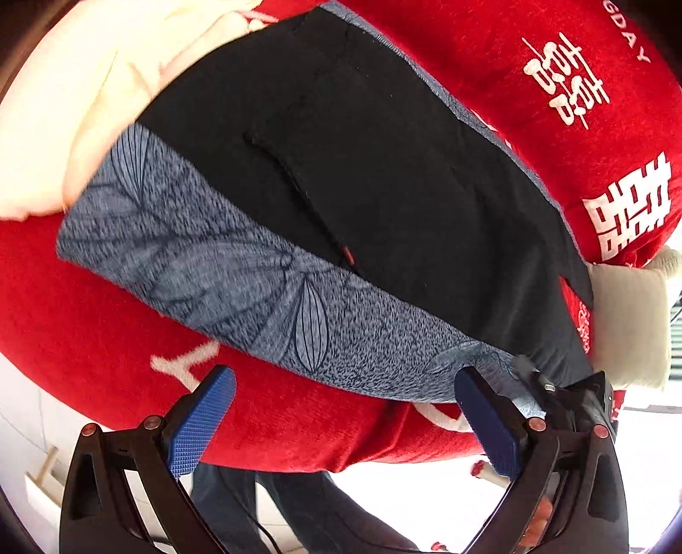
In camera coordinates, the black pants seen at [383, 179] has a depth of 6 in.
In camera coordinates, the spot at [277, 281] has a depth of 4 in.
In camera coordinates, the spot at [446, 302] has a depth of 6 in.
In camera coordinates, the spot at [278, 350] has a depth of 4 in.
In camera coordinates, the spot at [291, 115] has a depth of 4 in.
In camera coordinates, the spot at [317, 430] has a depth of 6 in.
